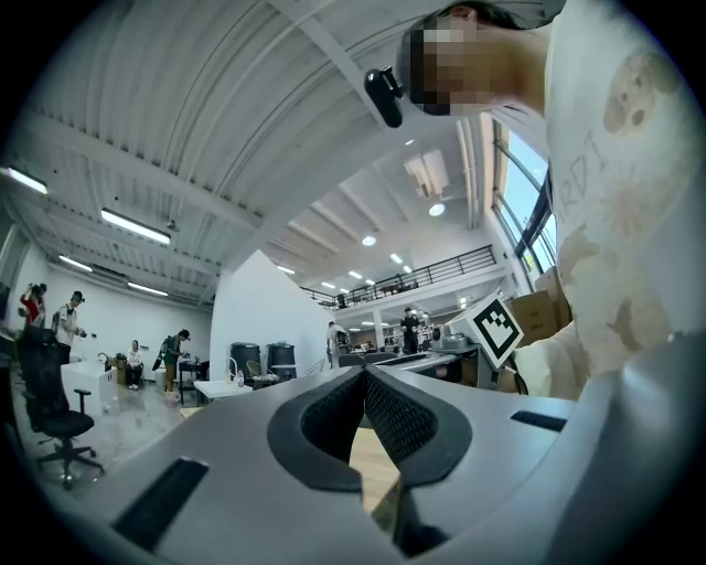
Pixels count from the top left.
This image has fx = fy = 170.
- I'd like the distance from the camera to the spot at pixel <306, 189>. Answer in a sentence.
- The spot at pixel <306, 189> sits 167.6 cm from the camera.
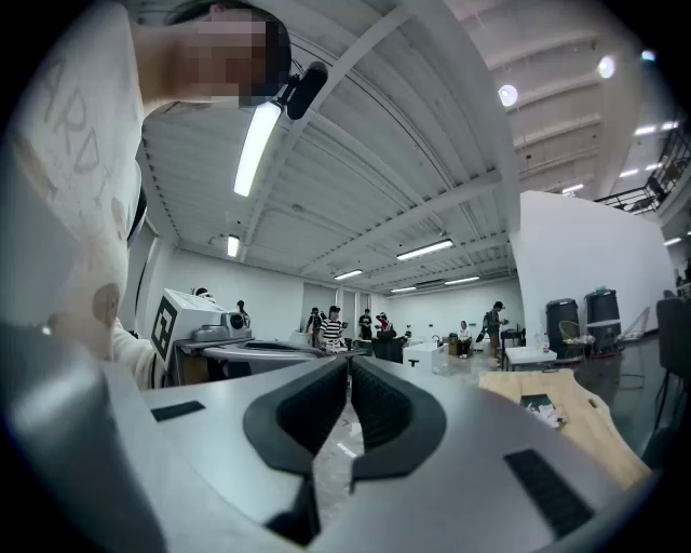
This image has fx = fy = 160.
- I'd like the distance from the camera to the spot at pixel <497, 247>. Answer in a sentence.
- The spot at pixel <497, 247> sits 336.9 cm from the camera.
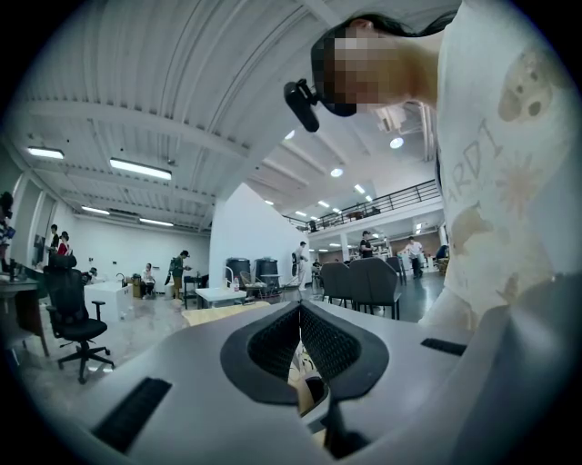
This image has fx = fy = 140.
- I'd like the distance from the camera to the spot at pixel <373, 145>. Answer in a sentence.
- The spot at pixel <373, 145> sits 526.5 cm from the camera.
